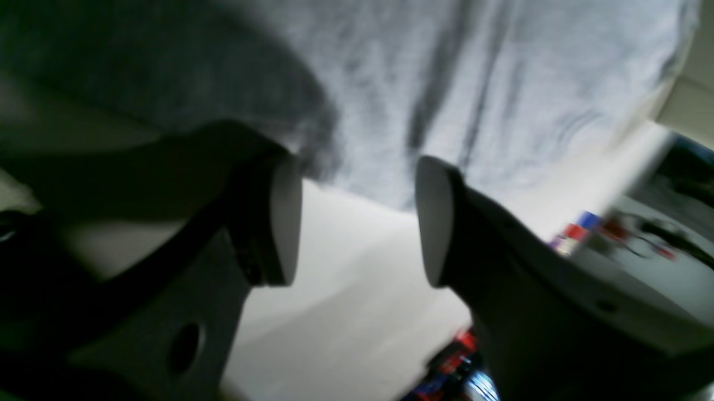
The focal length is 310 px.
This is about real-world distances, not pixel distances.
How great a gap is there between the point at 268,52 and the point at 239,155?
35mm

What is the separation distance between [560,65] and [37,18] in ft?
0.80

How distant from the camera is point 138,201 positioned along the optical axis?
95mm

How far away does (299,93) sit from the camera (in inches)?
4.10

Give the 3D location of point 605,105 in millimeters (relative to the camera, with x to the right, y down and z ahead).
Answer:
(255, -98, 311)

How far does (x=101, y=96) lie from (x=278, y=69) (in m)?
0.05

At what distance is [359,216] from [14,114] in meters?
0.12

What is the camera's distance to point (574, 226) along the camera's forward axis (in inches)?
29.96

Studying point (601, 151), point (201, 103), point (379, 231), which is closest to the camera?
point (201, 103)

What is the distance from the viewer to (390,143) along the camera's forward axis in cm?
14.4

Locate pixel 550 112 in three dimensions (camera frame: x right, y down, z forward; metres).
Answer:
(0.147, -0.067, 0.232)

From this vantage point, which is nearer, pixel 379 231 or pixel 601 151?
pixel 379 231

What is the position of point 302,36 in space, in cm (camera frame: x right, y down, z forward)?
(-1.7, -5.1, 9.4)

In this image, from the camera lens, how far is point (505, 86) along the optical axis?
0.17 metres

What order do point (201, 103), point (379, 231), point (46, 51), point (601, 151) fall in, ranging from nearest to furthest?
1. point (46, 51)
2. point (201, 103)
3. point (379, 231)
4. point (601, 151)

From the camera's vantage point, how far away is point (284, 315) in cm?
16.1

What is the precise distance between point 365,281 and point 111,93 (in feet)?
0.53

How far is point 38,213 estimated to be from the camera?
3.19 inches

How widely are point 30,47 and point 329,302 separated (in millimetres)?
162

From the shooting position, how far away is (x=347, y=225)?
0.16m

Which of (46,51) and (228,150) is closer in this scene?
(46,51)

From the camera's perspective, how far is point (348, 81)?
11.2 cm

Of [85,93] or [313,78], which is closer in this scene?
[85,93]
